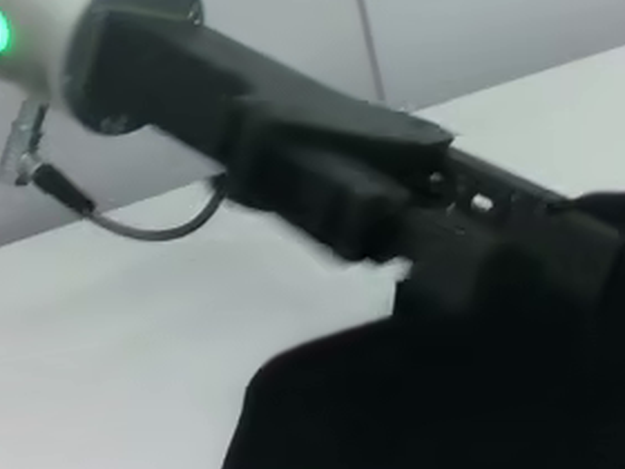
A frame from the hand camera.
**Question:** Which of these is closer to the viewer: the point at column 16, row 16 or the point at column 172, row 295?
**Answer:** The point at column 16, row 16, it seems.

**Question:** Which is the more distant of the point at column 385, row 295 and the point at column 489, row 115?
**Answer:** The point at column 489, row 115 is further.

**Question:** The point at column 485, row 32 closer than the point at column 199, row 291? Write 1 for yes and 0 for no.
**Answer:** 0

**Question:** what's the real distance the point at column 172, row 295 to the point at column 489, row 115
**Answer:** Roughly 213 mm in a straight line.

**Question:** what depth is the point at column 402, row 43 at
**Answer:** It's roughly 823 mm from the lens.

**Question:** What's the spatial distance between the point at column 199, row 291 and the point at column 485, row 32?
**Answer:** The distance is about 296 mm.

